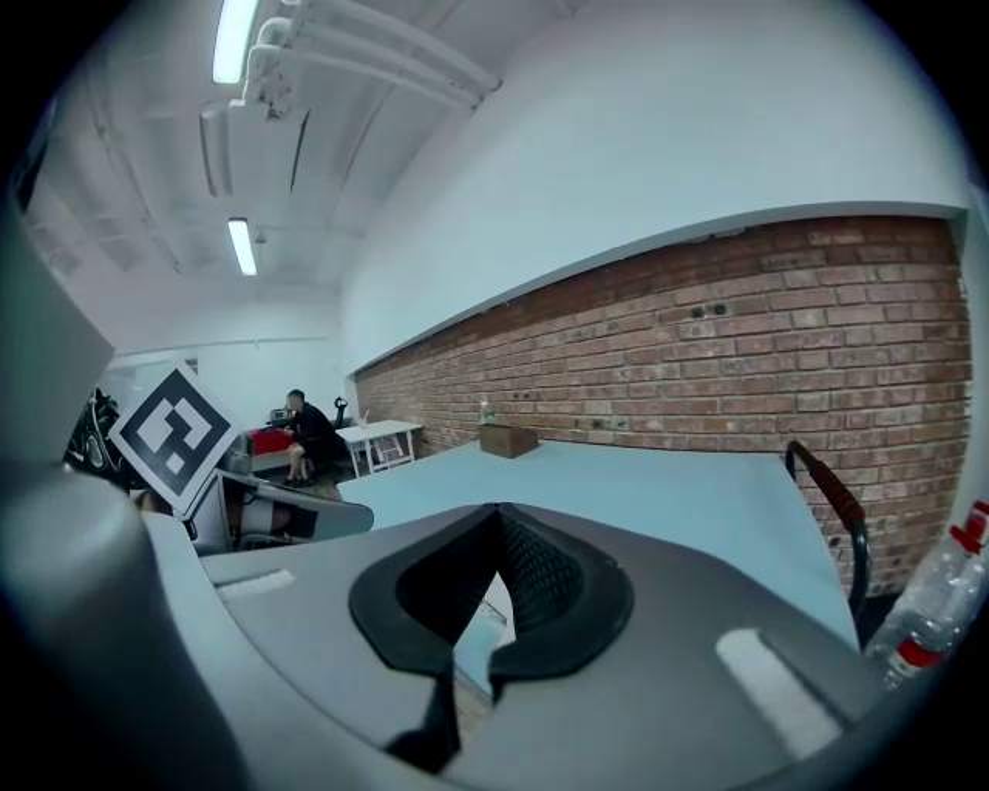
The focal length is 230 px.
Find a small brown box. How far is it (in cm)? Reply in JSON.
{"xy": [502, 441], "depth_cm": 86.0}
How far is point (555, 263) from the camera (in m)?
0.75
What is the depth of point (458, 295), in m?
1.16
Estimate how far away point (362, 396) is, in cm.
338.0
